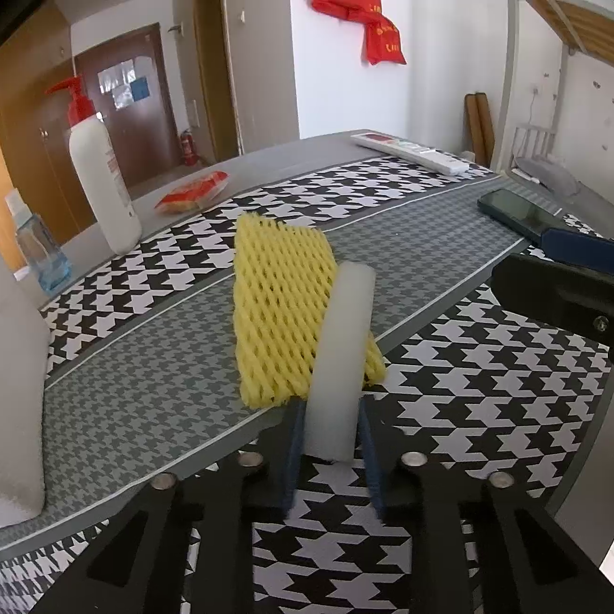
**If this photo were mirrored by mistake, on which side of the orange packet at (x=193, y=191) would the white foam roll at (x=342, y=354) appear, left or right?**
left

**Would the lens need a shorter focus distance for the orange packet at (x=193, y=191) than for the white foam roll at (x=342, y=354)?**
no

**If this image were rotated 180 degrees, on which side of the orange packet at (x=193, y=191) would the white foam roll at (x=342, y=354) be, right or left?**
left

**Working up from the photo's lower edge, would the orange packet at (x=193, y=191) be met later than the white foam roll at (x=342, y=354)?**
yes

